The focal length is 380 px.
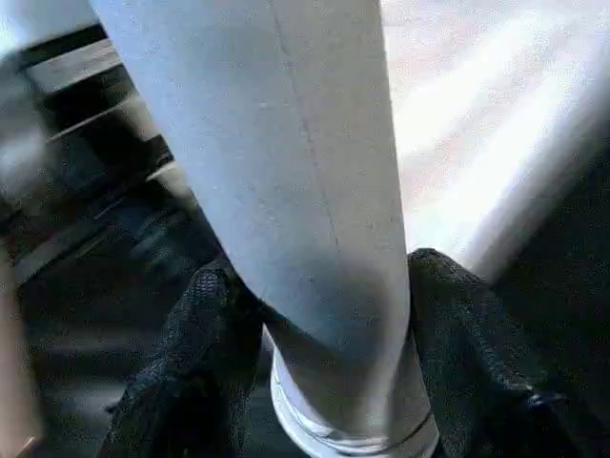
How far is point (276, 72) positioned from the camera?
57 mm

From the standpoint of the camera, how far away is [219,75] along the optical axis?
5.6 cm

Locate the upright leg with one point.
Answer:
(286, 171)
